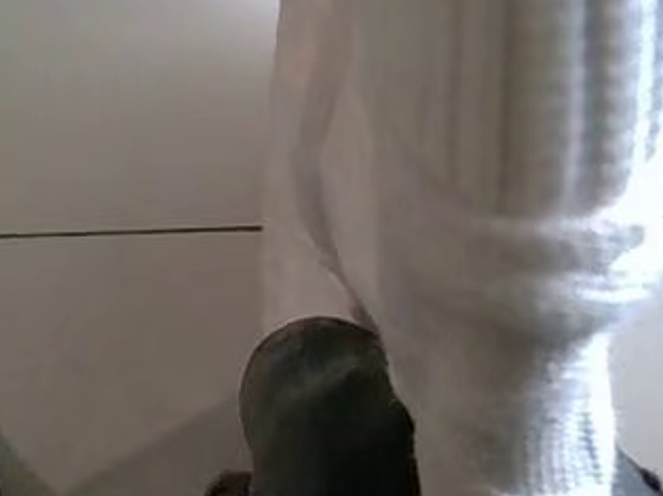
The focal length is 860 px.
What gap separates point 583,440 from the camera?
57 millimetres

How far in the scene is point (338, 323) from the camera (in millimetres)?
88

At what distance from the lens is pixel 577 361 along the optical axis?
0.057m

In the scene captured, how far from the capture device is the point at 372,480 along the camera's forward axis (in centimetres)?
6.4
